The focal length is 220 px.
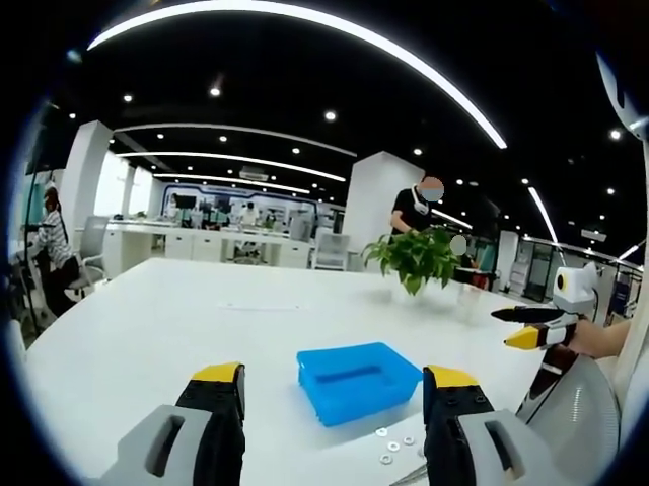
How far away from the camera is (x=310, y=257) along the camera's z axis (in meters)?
2.993

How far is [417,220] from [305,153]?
3.463m

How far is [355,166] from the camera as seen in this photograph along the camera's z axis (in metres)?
3.865

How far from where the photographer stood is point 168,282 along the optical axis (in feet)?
1.869

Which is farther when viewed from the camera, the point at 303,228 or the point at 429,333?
the point at 303,228

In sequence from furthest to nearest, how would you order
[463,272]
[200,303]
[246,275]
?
[463,272] → [246,275] → [200,303]

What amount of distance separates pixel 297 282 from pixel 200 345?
594 mm

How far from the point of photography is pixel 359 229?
3.468 meters

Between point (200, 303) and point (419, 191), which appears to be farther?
point (419, 191)

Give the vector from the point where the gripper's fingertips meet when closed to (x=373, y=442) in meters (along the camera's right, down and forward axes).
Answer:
(0.043, 0.165, 0.078)

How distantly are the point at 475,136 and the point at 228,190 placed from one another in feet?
17.853

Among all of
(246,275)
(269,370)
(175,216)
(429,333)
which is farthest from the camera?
(175,216)

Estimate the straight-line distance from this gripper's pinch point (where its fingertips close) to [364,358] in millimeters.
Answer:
271

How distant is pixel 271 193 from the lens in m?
5.168

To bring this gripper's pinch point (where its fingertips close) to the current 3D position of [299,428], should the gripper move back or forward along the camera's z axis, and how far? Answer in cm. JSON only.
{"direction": "forward", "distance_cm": 9.1}

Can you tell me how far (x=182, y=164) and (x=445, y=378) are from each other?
672.9 cm

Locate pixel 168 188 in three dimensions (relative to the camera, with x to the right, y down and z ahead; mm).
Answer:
(-4822, -2161, 4459)

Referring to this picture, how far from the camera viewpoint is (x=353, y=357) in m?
0.346

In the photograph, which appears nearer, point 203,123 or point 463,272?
point 463,272

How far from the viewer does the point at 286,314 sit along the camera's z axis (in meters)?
0.566

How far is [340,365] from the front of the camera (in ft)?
1.100

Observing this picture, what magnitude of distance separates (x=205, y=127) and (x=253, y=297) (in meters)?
3.828

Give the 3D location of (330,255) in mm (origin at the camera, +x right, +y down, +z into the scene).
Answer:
(-91, -114, 3022)

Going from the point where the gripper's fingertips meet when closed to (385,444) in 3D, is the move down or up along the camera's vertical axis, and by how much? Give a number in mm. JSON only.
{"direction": "down", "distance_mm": 168}

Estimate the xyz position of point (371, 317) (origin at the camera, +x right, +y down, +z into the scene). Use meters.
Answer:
(0.109, 0.167, 0.646)

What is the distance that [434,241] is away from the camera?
750mm

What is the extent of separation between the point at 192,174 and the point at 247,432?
6441mm
